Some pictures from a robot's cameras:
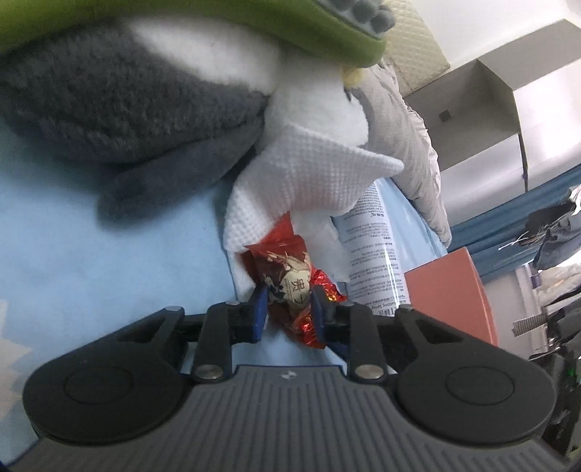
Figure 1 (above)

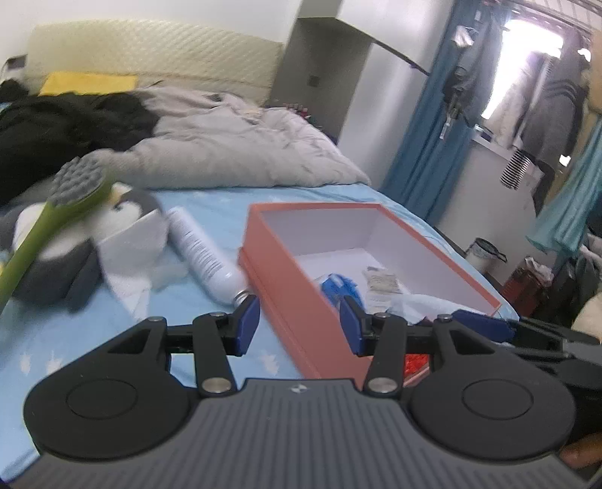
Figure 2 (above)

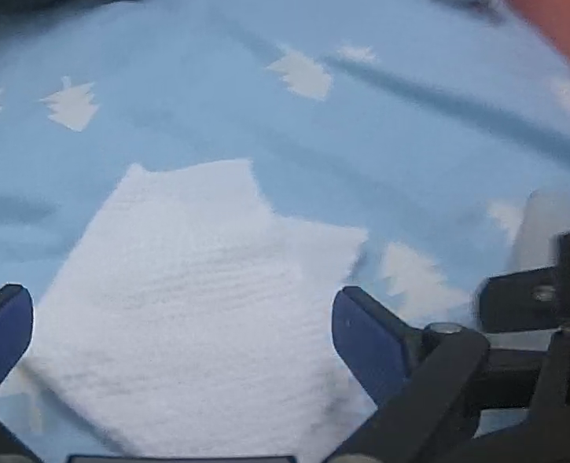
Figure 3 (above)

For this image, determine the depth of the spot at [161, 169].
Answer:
Approx. 10.1 inches
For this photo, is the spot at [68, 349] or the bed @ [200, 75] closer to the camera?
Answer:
The spot at [68, 349]
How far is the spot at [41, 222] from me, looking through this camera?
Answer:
Approx. 9.0 inches
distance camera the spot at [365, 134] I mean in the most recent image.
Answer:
Approx. 11.1 inches
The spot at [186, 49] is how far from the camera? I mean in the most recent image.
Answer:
Approx. 12.6 inches
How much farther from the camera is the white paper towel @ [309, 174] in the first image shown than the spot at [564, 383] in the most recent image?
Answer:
2.9 inches
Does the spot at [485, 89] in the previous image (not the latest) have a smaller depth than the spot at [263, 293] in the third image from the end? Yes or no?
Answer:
No
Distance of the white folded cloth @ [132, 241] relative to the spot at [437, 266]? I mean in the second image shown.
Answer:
Approx. 20.5 inches
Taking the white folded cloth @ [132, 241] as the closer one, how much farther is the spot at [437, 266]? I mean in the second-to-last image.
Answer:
Approx. 5.5 inches
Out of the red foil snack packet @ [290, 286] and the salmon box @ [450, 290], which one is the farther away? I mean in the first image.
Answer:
The salmon box
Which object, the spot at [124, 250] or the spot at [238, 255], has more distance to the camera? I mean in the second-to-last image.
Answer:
The spot at [238, 255]
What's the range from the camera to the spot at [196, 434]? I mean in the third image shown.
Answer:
Approx. 6.9 inches
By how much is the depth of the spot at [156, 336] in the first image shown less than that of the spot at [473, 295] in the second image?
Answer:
13.8 inches
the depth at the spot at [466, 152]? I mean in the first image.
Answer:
Approx. 62.6 inches
